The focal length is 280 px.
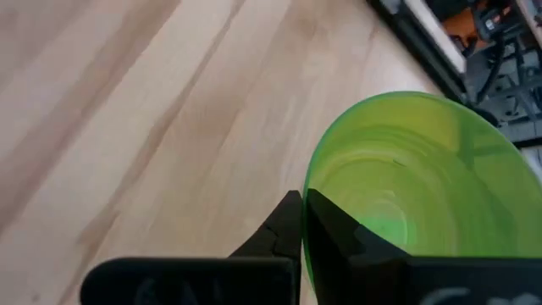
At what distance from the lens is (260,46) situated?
0.930ft

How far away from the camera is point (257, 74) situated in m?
0.28

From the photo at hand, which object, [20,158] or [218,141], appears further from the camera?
[218,141]

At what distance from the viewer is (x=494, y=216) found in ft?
0.44

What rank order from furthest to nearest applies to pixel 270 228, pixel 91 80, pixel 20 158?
pixel 91 80 → pixel 20 158 → pixel 270 228

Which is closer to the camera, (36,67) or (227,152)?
(36,67)

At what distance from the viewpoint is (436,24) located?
1.880ft

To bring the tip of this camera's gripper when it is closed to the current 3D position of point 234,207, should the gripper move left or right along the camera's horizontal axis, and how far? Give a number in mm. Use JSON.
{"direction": "left", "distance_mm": 43}

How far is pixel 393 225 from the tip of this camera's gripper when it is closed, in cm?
7.0

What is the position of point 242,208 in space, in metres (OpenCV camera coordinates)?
(-0.025, 0.047, 0.236)

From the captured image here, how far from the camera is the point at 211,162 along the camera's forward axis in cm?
22.8

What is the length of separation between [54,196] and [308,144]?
218 millimetres

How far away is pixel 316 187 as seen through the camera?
13.5 centimetres

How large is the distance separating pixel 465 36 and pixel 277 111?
8.909ft

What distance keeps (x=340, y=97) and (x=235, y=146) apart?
0.550ft

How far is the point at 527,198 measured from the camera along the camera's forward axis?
0.12 m

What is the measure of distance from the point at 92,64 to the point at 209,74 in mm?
88

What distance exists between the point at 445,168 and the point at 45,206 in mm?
227

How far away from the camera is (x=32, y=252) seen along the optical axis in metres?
0.15

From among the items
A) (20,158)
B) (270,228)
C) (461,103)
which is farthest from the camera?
(461,103)

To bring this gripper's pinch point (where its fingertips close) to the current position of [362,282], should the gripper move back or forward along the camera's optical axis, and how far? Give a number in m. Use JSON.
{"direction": "back", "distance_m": 0.059}

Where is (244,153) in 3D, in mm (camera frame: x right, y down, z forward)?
(-25, 0, 248)

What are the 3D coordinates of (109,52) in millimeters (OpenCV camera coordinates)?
(-118, -74, 198)

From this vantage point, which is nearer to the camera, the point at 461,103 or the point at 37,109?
the point at 37,109

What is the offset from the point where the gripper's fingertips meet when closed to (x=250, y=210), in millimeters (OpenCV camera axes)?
(-30, 31, 131)

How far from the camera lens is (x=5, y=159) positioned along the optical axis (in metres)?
0.15

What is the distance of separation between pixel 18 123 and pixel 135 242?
0.10 m
